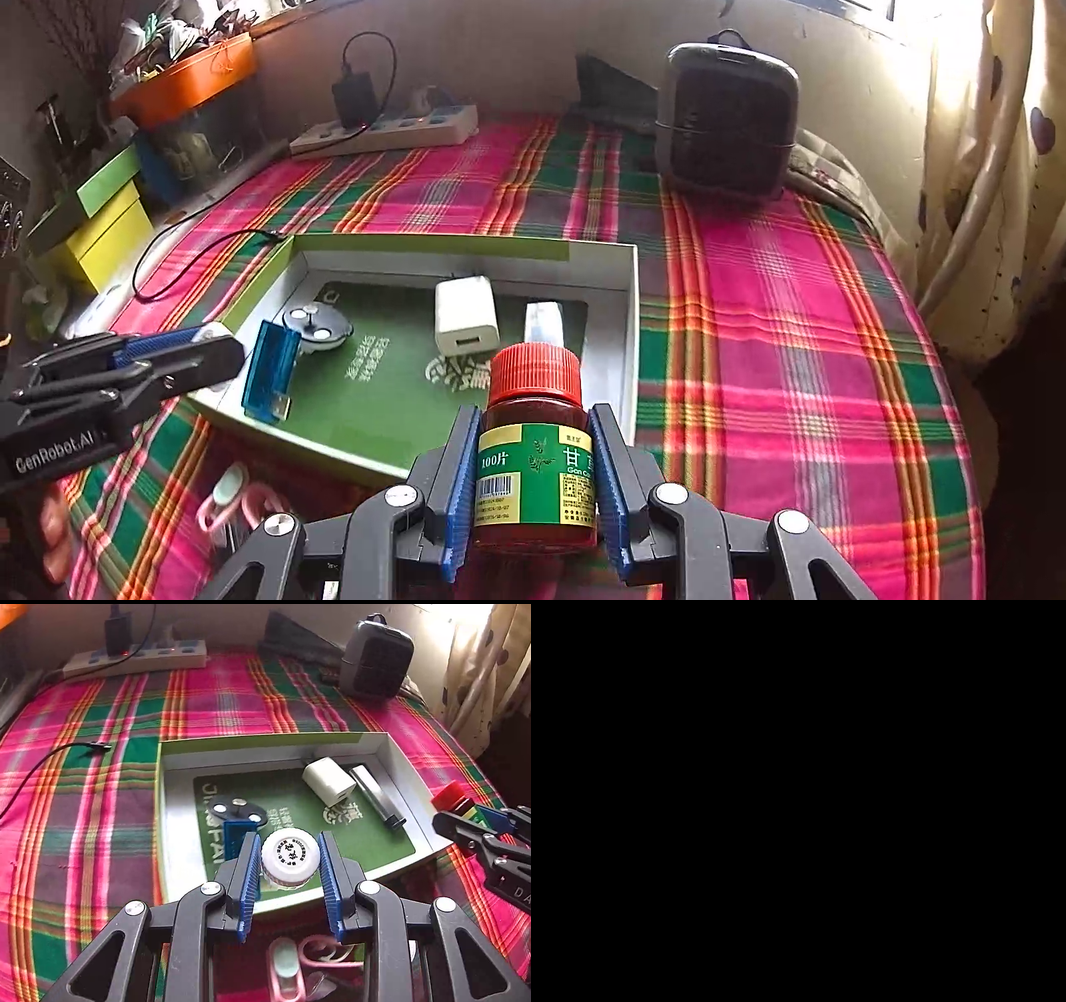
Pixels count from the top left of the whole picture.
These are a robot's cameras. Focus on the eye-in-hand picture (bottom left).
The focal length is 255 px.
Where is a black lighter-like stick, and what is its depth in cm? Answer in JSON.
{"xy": [375, 795], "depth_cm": 23.9}
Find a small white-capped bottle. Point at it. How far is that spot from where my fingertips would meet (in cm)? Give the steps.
Where the fingertips would meet: at (285, 840), depth ≈ 13.1 cm
Small white-capped bottle: at (290, 852), depth ≈ 11.0 cm
Ahead = object depth - fingertip depth = 11.0 - 13.1 = -2.1 cm
Right of the fingertips ≈ 0.2 cm
Down from the fingertips ≈ 0.0 cm
Straight-line distance = sqrt(ahead^2 + right^2 + down^2) = sqrt((-2.1)^2 + 0.2^2 + 0.0^2) = 2.1 cm
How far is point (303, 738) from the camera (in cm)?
24.3
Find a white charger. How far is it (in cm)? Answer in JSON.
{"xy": [329, 781], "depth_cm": 22.3}
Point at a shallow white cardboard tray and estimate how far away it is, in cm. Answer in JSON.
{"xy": [394, 757], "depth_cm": 26.9}
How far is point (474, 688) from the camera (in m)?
0.459
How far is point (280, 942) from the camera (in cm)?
12.8
